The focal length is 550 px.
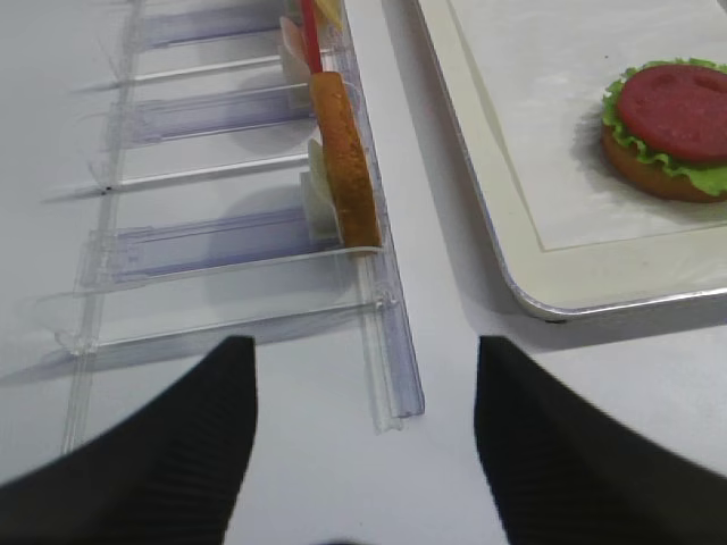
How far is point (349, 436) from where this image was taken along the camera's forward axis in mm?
273

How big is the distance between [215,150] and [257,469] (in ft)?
0.717

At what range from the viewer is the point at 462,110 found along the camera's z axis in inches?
15.44

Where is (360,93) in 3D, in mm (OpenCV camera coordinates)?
(-3, -113, 411)

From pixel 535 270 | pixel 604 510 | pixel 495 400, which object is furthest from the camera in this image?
pixel 535 270

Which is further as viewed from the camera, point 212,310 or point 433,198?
point 433,198

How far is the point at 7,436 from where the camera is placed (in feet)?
0.937

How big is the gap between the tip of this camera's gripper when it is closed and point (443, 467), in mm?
164

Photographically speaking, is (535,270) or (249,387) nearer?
(249,387)

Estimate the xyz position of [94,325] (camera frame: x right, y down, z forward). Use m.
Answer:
(-0.153, 0.045, 0.318)

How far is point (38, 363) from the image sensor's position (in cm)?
30.7

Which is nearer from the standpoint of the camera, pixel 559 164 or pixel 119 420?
pixel 119 420

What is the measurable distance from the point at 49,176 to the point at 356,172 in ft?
0.823

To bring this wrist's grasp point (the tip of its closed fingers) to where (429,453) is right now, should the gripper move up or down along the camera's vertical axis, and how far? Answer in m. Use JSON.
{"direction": "down", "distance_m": 0.071}

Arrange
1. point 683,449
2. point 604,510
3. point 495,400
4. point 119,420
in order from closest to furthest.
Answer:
1. point 604,510
2. point 495,400
3. point 683,449
4. point 119,420

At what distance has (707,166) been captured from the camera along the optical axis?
32.0 cm

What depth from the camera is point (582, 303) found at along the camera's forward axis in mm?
302

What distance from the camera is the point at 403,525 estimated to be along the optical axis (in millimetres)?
250

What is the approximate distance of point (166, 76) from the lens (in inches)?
17.24

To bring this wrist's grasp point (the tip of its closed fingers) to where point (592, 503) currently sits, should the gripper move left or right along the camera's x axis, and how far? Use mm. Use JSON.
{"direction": "right", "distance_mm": 26}

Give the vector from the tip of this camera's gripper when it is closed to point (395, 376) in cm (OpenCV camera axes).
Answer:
(1.5, 3.9, 16.8)

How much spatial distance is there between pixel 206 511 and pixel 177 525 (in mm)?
15

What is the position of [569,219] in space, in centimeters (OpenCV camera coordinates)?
(12.2, -1.6, 33.3)

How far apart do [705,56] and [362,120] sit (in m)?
0.251

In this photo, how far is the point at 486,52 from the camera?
1.387 feet

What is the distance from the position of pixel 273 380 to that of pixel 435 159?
0.178 m

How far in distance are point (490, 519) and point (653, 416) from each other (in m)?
0.094
